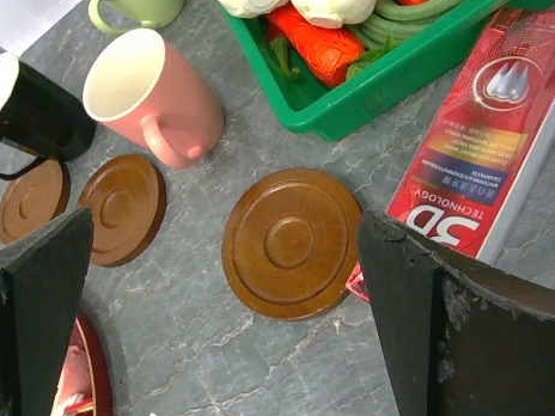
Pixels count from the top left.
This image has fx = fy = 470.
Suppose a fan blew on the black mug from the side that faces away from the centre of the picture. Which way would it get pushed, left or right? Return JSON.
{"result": "right"}

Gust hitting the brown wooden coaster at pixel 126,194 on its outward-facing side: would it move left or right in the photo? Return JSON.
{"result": "right"}

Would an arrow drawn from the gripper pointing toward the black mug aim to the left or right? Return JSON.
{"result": "left"}

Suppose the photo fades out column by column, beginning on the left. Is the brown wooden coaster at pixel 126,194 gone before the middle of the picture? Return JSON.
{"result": "yes"}

